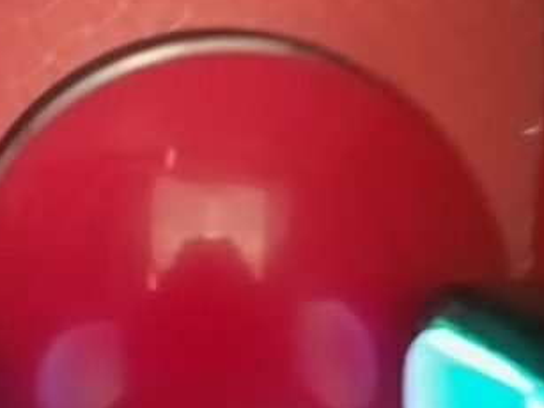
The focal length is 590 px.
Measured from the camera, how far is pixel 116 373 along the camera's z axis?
0.239 ft

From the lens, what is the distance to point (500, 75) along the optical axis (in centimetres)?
11.7

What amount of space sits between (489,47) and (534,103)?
14 mm

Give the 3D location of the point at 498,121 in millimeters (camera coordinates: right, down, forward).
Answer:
(44, -16, 116)

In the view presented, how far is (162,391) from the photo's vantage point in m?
0.074

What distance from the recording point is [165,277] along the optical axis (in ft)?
0.240

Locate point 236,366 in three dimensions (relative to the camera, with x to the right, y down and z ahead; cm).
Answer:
(-0.4, 2.1, 7.5)

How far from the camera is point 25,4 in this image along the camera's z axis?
100 mm

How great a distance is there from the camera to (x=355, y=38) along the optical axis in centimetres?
11.1

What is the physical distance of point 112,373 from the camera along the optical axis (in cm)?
7.3

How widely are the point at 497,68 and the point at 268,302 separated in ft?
0.235

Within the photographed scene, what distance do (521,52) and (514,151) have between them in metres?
0.020

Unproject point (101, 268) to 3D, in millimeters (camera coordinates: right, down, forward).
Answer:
(-21, 8, 72)

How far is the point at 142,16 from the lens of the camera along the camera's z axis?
104mm

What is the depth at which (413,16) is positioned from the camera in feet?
0.372
